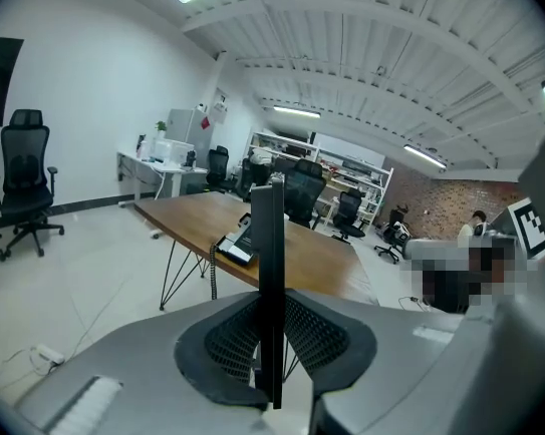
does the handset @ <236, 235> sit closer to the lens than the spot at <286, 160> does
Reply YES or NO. YES
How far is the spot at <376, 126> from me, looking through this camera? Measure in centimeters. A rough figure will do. Somewhere near 282 centimeters.
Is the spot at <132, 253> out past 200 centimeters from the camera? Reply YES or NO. NO
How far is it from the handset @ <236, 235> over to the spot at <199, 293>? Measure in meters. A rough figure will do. About 0.82 meters, straight-line.
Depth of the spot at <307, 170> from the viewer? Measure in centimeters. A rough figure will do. The camera is 165 centimeters from the spot at <307, 170>.
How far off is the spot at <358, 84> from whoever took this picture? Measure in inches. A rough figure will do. It's about 67 inches away.
